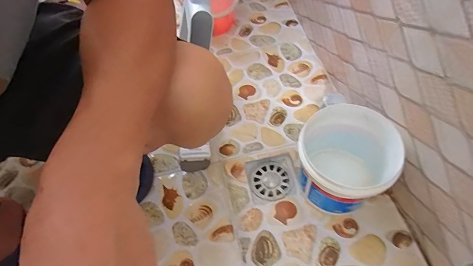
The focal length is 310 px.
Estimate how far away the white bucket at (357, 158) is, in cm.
54.4
